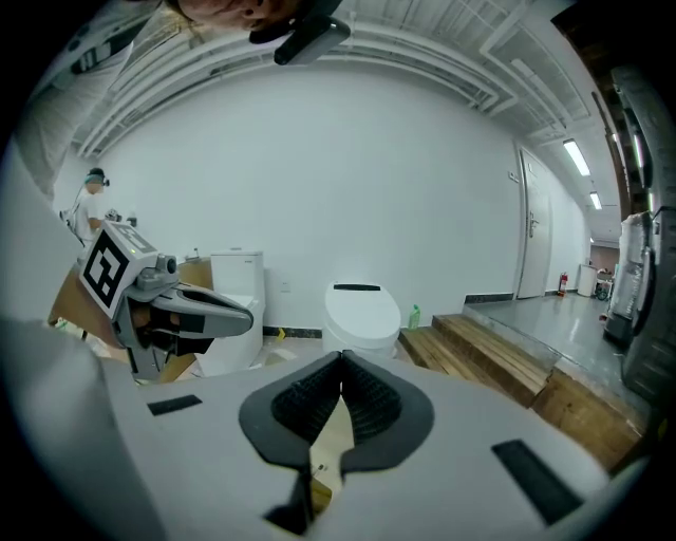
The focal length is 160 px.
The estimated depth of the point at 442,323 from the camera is 124.4 centimetres.
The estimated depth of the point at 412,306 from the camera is 133.1 centimetres.
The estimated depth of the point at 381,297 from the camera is 93.6 centimetres.
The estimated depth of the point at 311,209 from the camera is 114.2 centimetres.
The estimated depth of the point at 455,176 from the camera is 115.8 centimetres.
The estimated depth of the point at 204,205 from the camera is 106.5 centimetres.
